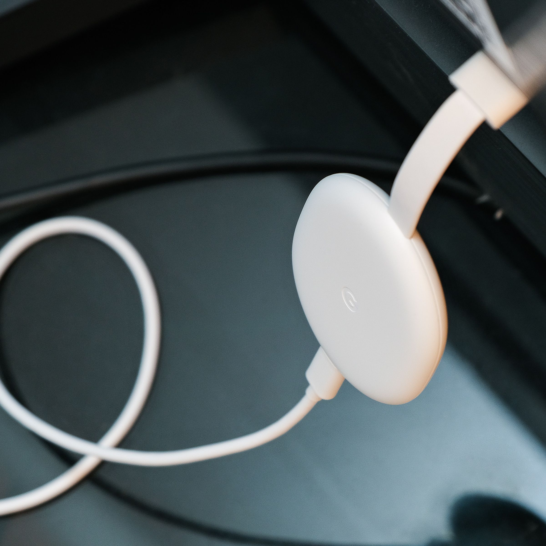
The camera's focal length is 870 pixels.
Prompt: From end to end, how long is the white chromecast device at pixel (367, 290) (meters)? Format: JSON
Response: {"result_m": 0.05}

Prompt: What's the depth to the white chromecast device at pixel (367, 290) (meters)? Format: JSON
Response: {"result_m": 0.18}

